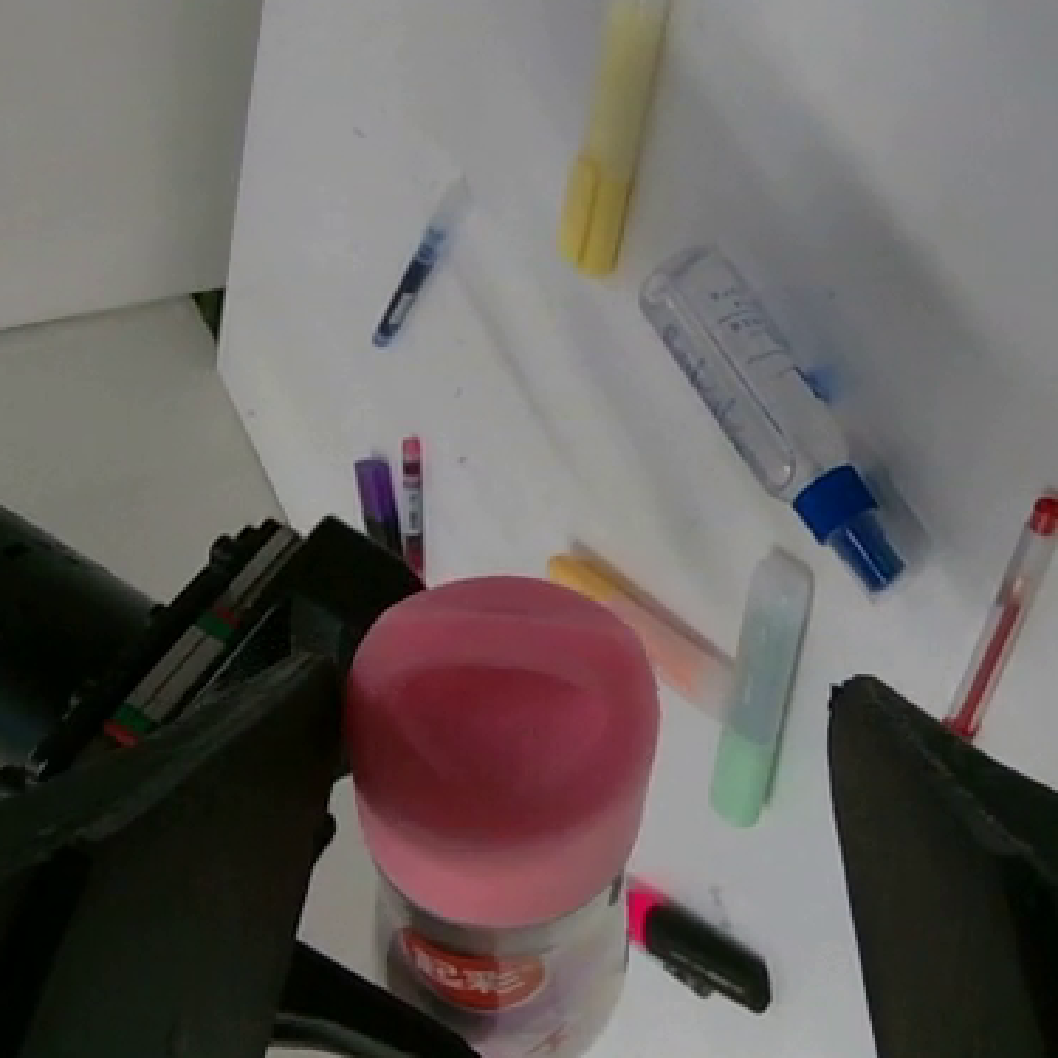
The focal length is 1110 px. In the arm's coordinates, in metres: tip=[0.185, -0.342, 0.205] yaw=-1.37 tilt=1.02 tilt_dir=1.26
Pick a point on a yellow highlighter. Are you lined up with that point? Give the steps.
Yellow highlighter: at (616, 100)
Spot straight below the gripper: (578, 689)
Gap right in the picture ≈ -0.239 m (measured parallel to the ground, though from here the point appears right of the landing spot)
Gap up in the picture ≈ 0.058 m
Picture right, in the arm's axes = (cos(yaw), sin(yaw)) = (cos(-1.37), sin(-1.37)) = (0.199, -0.980)
Picture up, in the arm's axes = (-sin(yaw), cos(yaw)) = (0.980, 0.199)
Move = gap right × picture right + gap up × picture up = -0.239 × (0.199, -0.980) + 0.058 × (0.980, 0.199) = (0.009, 0.246) m
Goal = tip + move = (0.185, -0.342) + (0.009, 0.246) = (0.194, -0.096) m
Length of the move = √(0.009² + 0.246²) = 0.246 m
Lined up (within 0.02 m)? 0.246 ≥ 0.02, so no
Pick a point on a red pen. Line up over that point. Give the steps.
Red pen: at (1005, 616)
Spot straight below the gripper: (578, 689)
Gap right in the picture ≈ -0.062 m (measured parallel to the ground, though from here the point appears right of the landing spot)
Gap up in the picture ≈ -0.074 m (measured parallel to the ground, though from here the point appears above the landing spot)
Picture right, in the arm's axes = (cos(yaw), sin(yaw)) = (cos(-1.37), sin(-1.37)) = (0.199, -0.980)
Picture up, in the arm's axes = (-sin(yaw), cos(yaw)) = (0.980, 0.199)
Move = gap right × picture right + gap up × picture up = -0.062 × (0.199, -0.980) + (-0.074) × (0.980, 0.199) = (-0.085, 0.046) m
Goal = tip + move = (0.185, -0.342) + (-0.085, 0.046) = (0.100, -0.296) m
Length of the move = √((-0.085)² + 0.046²) = 0.097 m
Lined up to begin with (within 0.02 m)? 0.097 ≥ 0.02, so no
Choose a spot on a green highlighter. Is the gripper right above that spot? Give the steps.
Green highlighter: at (760, 684)
Spot straight below the gripper: (578, 689)
Gap right in the picture ≈ -0.151 m (measured parallel to the ground, though from here the point appears right of the landing spot)
Gap up in the picture ≈ -0.139 m
Picture right, in the arm's axes = (cos(yaw), sin(yaw)) = (cos(-1.37), sin(-1.37)) = (0.199, -0.980)
Picture up, in the arm's axes = (-sin(yaw), cos(yaw)) = (0.980, 0.199)
Move = gap right × picture right + gap up × picture up = -0.151 × (0.199, -0.980) + (-0.139) × (0.980, 0.199) = (-0.166, 0.120) m
Goal = tip + move = (0.185, -0.342) + (-0.166, 0.120) = (0.019, -0.222) m
Length of the move = √((-0.166)² + 0.120²) = 0.205 m
Lined up (within 0.02 m)? 0.205 ≥ 0.02, so no
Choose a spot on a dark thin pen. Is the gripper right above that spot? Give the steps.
Dark thin pen: at (418, 266)
Spot straight below the gripper: (578, 689)
Gap right in the picture ≈ -0.412 m
Gap up in the picture ≈ -0.026 m (measured parallel to the ground, though from here the point appears above the landing spot)
Picture right, in the arm's axes = (cos(yaw), sin(yaw)) = (cos(-1.37), sin(-1.37)) = (0.199, -0.980)
Picture up, in the arm's axes = (-sin(yaw), cos(yaw)) = (0.980, 0.199)
Move = gap right × picture right + gap up × picture up = -0.412 × (0.199, -0.980) + (-0.026) × (0.980, 0.199) = (-0.107, 0.399) m
Goal = tip + move = (0.185, -0.342) + (-0.107, 0.399) = (0.078, 0.057) m
Length of the move = √((-0.107)² + 0.399²) = 0.413 m
Lined up (within 0.02 m)? 0.413 ≥ 0.02, so no
